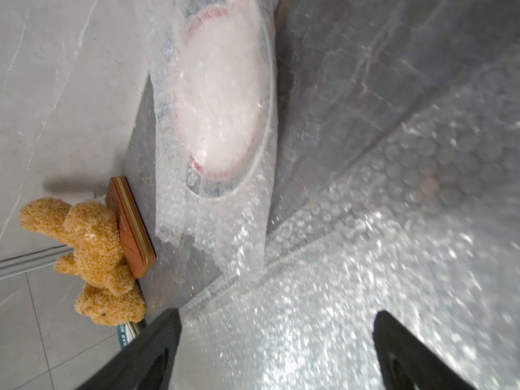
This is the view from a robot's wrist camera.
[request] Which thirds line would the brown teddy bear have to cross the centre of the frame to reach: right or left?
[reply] Right.
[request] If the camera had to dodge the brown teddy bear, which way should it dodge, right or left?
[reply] Right.
